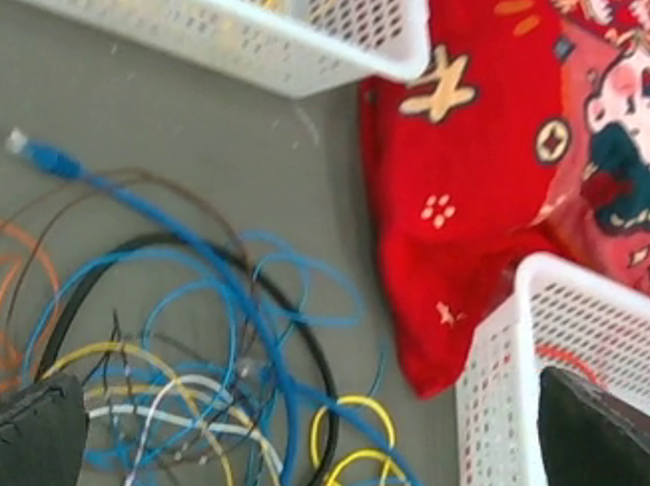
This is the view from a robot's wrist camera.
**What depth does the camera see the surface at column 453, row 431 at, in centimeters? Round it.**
58cm

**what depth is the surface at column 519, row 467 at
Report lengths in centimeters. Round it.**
48cm

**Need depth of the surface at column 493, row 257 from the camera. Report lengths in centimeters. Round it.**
66cm

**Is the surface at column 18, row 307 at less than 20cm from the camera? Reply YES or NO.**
NO

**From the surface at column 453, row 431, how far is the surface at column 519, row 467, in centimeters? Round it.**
10cm

